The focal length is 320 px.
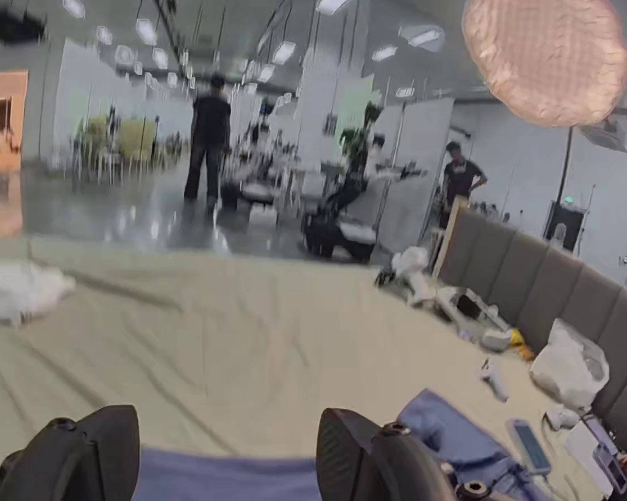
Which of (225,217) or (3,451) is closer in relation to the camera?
(3,451)

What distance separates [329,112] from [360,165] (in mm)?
3726

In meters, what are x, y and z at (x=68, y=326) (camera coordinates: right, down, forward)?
(-0.467, 0.145, 0.475)

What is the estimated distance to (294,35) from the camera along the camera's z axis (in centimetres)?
641.3

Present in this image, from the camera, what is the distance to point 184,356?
1.685ft

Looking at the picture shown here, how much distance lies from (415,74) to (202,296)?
955.6 cm

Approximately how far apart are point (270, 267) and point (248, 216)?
2991mm

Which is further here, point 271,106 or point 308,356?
point 271,106

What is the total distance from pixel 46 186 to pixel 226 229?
124.84 inches

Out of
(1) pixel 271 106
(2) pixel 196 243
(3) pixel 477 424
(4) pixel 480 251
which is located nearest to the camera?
(3) pixel 477 424

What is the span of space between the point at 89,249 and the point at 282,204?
3.80 metres

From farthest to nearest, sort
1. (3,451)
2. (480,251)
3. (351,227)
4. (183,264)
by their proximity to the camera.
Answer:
(351,227) → (480,251) → (183,264) → (3,451)

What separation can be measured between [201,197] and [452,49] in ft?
24.49

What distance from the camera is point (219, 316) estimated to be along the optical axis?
0.69m

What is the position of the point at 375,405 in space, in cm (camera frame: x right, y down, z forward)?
(12.5, 27.6, 53.7)

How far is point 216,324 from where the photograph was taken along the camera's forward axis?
2.122 feet

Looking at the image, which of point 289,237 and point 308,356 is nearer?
point 308,356

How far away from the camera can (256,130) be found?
3939mm

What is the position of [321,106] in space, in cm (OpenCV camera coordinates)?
(27.9, -285.4, 604.7)

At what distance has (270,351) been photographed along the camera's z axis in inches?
24.01

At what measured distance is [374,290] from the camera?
1.12 m

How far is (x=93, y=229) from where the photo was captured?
2.39 m

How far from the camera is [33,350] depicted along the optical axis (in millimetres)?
378
